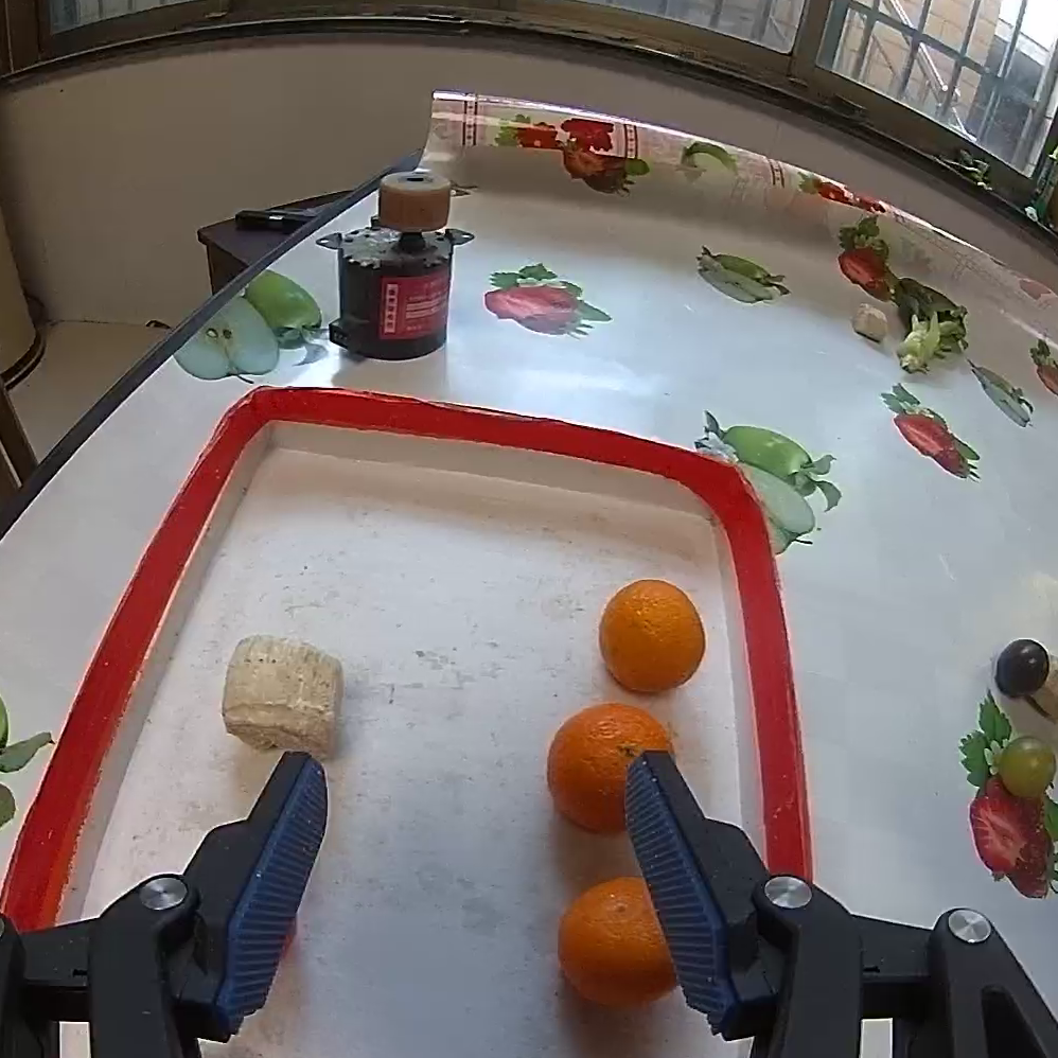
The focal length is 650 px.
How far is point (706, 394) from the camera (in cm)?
32.4
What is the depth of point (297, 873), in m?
0.096
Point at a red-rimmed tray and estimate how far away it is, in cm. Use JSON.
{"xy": [778, 644], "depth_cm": 19.8}
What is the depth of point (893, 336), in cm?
42.5
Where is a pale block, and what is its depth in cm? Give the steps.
Position in the image: (282, 697)
Edge pixels: (223, 686), (342, 705)
Apparent span = sqrt((342 - 223)^2 + (705 - 686)^2) = 121 px
Real span: about 3.3 cm
Depth = focal length * real span / apparent span = 650 * 3.3 / 121 = 17.7 cm
